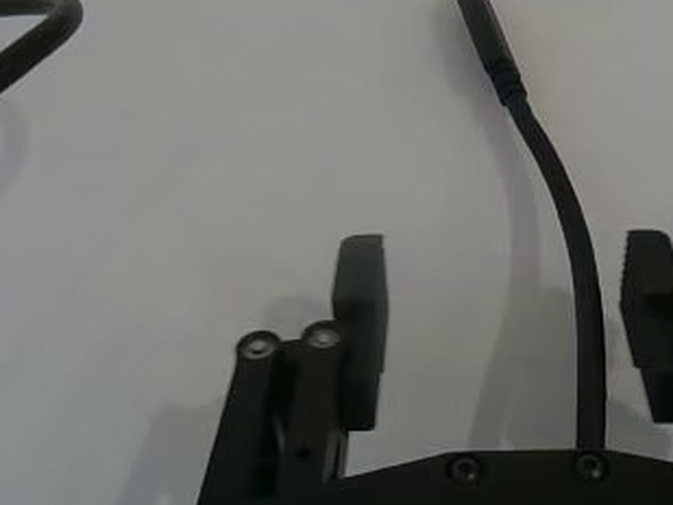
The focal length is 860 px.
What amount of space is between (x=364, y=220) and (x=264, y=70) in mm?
62

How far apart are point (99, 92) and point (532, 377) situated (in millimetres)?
151

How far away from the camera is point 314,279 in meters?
0.21

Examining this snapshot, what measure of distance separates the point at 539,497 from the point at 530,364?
0.09m

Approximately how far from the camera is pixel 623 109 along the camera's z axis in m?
0.22

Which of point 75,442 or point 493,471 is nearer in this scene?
point 493,471

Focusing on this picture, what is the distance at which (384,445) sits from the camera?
0.19m

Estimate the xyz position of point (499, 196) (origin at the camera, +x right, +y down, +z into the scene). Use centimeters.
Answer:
(4.1, -1.4, 21.3)

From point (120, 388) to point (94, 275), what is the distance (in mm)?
33

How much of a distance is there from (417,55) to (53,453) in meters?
0.14

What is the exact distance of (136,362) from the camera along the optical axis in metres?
0.21

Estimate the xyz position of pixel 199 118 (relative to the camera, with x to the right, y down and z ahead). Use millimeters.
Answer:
(-38, -38, 249)

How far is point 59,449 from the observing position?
207 millimetres

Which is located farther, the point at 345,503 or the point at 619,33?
the point at 619,33

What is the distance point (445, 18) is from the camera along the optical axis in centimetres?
24.5

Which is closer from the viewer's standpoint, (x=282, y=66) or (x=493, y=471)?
(x=493, y=471)

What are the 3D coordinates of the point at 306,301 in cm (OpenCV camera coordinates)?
(-0.7, 1.2, 21.3)

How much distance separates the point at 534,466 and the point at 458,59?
0.15 metres

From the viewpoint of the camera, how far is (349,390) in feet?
0.48

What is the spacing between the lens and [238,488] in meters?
0.13

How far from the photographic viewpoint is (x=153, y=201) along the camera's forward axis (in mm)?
239
